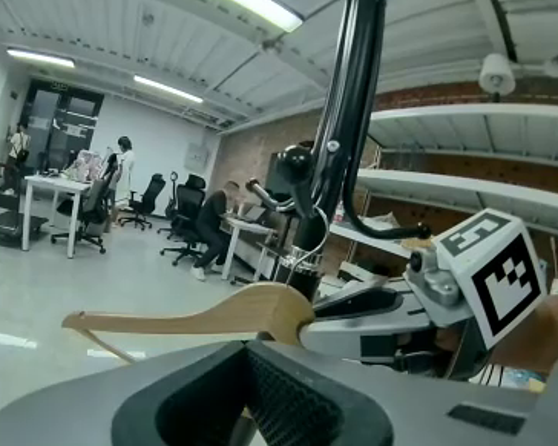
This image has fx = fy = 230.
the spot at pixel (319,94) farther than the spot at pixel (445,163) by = 1.4 metres.
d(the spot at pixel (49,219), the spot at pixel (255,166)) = 3.4 metres.
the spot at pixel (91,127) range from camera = 3.7 metres.
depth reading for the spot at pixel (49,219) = 2.3 metres.
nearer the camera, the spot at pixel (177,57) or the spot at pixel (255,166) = The spot at pixel (177,57).
